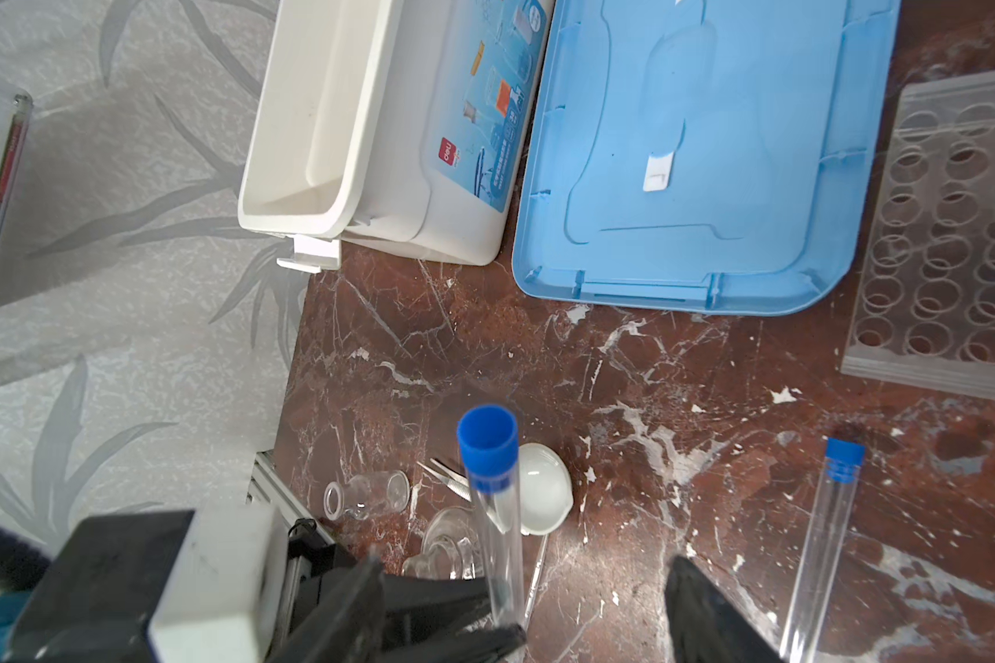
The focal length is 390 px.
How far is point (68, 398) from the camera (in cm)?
54.2
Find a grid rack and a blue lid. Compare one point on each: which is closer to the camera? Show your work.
Grid rack: pixel (970, 240), depth ≈ 19.2 cm
Blue lid: pixel (700, 151), depth ≈ 28.1 cm
Comparison: 19.2 < 28.1
Closer to the camera: grid rack
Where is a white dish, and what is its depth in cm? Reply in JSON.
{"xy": [543, 486], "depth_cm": 31.8}
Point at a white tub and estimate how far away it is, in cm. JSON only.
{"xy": [315, 120], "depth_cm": 42.1}
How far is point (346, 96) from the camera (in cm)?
43.5
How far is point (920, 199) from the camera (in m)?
0.206
